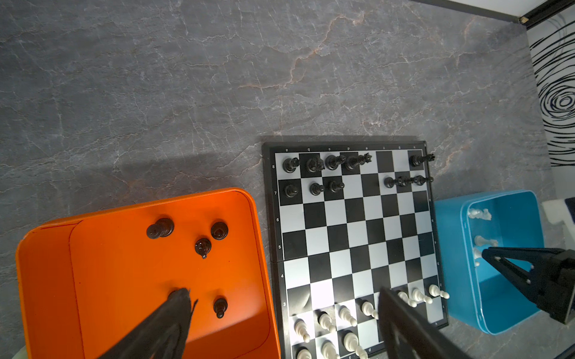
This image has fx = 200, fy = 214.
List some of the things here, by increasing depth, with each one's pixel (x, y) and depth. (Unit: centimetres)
black chess piece: [163, 227], 20.9 cm
black chess piece: [203, 246], 22.1 cm
black chess piece: [220, 305], 23.0 cm
white chess piece: [300, 327], 24.3 cm
black chess piece: [289, 165], 25.0 cm
white chess piece: [325, 320], 25.3 cm
black chess piece: [290, 191], 25.6 cm
white chess piece: [350, 341], 25.9 cm
black chess piece: [316, 189], 26.1 cm
white chess piece: [345, 313], 26.2 cm
black chess piece: [332, 162], 27.2 cm
white chess piece: [367, 308], 27.3 cm
chessboard: [348, 222], 28.3 cm
white chess piece: [417, 295], 30.1 cm
white chess piece: [434, 290], 31.1 cm
black chess piece: [415, 160], 32.2 cm
blue plastic bin: [481, 298], 36.4 cm

